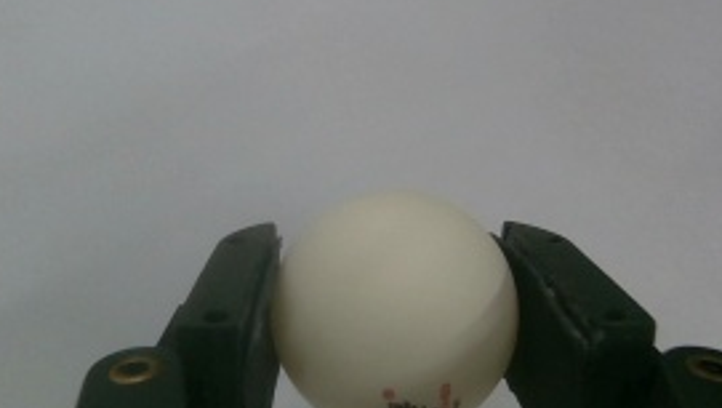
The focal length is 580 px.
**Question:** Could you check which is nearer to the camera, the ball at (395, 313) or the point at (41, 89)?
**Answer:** ball at (395, 313)

